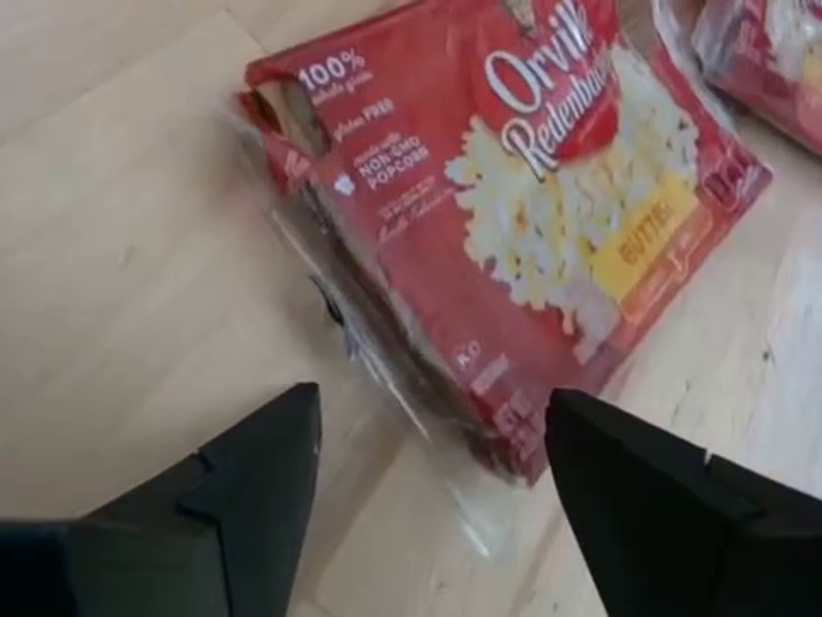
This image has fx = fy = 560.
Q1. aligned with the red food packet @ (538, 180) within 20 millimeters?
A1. No

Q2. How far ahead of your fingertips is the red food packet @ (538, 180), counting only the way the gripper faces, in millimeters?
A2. 40 millimeters from the fingertips.

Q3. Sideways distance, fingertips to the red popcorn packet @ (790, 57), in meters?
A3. Something like 0.149 meters right.

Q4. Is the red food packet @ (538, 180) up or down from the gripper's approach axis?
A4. It's up.

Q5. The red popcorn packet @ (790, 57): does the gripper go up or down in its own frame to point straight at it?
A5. Shift up.

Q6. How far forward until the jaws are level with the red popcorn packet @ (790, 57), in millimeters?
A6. Looks like 138 millimeters.

